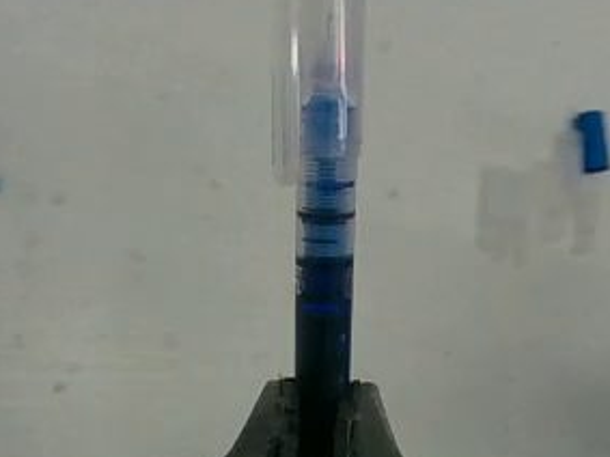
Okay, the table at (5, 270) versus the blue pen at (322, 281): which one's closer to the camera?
The blue pen
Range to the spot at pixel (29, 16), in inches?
About 11.1 in
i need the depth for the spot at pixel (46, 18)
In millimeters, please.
About 284 mm
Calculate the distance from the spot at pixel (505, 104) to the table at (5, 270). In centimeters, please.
About 25.1 cm
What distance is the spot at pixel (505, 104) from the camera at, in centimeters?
About 40.8 cm
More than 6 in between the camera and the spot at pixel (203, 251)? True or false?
True
